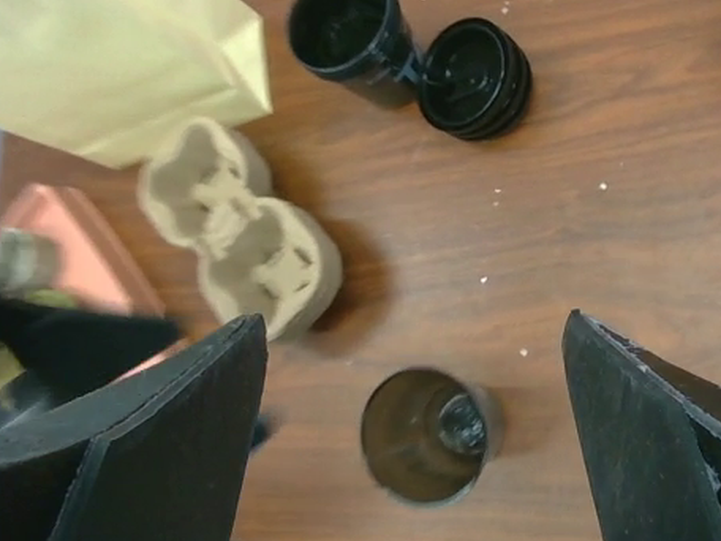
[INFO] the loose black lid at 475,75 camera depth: 48 cm
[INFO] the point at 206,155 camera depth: 58 cm
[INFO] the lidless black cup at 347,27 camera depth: 52 cm
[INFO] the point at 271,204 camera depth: 51 cm
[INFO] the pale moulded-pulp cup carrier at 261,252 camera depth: 55 cm
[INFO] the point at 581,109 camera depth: 47 cm
